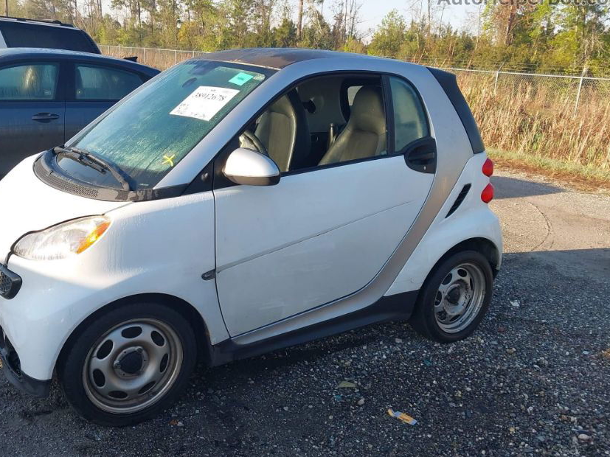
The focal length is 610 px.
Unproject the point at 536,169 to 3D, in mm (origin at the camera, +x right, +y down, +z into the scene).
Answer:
(4177, -1057, 11190)

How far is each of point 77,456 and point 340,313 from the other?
162cm

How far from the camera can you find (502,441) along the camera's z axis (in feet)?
10.4

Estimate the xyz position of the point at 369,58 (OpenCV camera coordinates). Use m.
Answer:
(0.40, -1.05, 3.80)

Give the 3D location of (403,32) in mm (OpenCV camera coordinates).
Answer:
(5213, -10483, 32839)

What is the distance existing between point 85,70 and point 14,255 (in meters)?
4.55

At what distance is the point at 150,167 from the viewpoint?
3019 mm

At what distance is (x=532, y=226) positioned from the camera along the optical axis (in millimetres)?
7411

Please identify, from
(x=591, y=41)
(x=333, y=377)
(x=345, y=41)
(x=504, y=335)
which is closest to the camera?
(x=333, y=377)

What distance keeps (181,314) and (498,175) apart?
8.53m

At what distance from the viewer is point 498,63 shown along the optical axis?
24.0 m

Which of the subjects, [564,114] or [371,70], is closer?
[371,70]

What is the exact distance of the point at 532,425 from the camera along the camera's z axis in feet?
11.0

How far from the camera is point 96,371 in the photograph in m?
2.85

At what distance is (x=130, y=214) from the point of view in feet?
9.07

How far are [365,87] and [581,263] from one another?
361cm

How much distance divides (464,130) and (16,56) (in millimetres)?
4904

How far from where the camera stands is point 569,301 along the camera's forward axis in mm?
5180

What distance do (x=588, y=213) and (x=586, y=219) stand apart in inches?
15.2

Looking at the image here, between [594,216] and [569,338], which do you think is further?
[594,216]

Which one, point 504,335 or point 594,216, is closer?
point 504,335

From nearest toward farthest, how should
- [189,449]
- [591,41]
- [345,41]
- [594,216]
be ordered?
[189,449] < [594,216] < [591,41] < [345,41]

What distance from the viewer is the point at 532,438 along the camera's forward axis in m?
3.23
